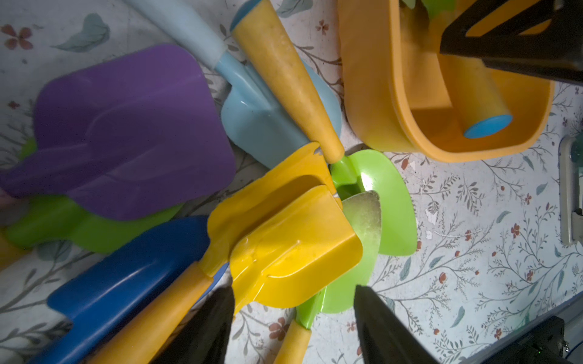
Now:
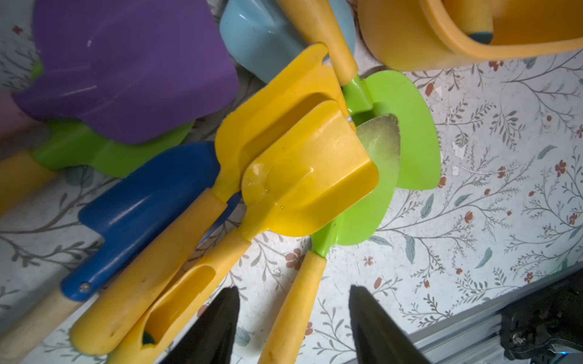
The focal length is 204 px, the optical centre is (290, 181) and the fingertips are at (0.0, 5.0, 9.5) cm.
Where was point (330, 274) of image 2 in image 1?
[314, 342]
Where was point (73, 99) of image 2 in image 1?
[64, 177]
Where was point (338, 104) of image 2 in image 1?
[327, 186]
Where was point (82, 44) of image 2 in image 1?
[85, 124]
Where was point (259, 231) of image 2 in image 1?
[245, 301]
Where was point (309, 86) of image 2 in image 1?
[301, 170]
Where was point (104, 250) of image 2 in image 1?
[70, 334]
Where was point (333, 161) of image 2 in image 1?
[320, 235]
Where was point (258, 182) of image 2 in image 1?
[247, 253]
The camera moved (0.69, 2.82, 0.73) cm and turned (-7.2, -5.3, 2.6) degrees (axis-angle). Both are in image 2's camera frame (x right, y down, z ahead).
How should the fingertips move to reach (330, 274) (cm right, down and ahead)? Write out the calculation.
Match in image 1: (314, 342)
Lens distortion: small, but non-square pixels can throw off triangulation
Depth: about 17.2 cm
Right of the camera: about 3.4 cm
Down from the camera: about 7.3 cm
From the fingertips = (right, down, depth) - fingertips = (3.4, 7.3, 17.2) - (0.0, 5.0, 9.5) = (3.4, 2.3, 7.7) cm
Between the fingers? no
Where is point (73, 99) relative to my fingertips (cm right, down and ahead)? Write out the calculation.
Match in image 1: (64, 177)
Lens distortion: small, but non-square pixels can throw off triangulation
Depth: about 10.4 cm
Right of the camera: about -11.1 cm
Down from the camera: about -3.9 cm
From the fingertips = (right, down, depth) - fingertips = (-11.1, -3.9, 10.4) - (0.0, 5.0, 9.5) = (-11.1, -8.9, 0.9) cm
Between the fingers? no
